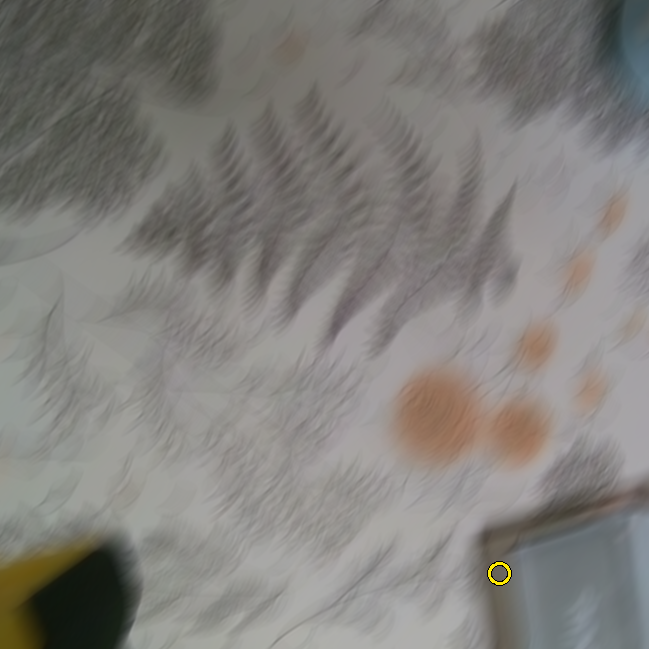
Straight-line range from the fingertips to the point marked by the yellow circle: 17 cm.
